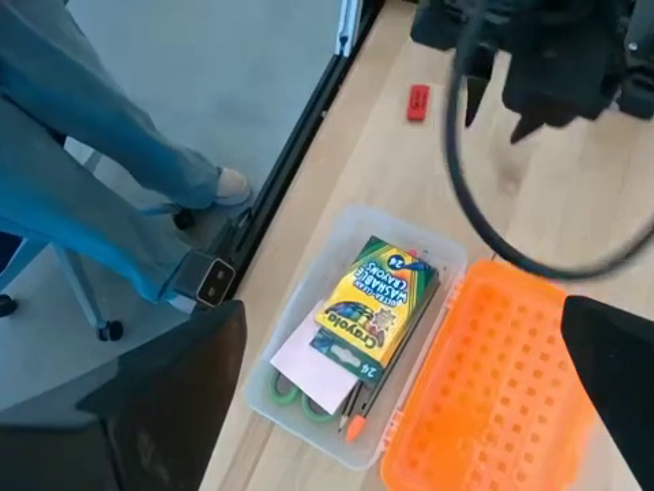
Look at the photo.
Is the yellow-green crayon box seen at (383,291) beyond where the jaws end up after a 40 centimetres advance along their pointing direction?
No.
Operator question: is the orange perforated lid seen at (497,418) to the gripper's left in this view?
No.
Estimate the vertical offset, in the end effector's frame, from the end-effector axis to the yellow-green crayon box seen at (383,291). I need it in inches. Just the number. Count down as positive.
5
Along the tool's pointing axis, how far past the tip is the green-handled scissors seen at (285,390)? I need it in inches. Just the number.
10
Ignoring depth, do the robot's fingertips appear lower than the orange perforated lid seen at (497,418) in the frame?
No.
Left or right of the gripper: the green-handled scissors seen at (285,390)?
left
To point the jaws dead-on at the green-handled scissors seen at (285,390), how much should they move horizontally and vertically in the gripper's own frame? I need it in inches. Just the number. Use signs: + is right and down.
-3, 8
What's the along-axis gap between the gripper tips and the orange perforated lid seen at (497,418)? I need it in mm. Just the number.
218
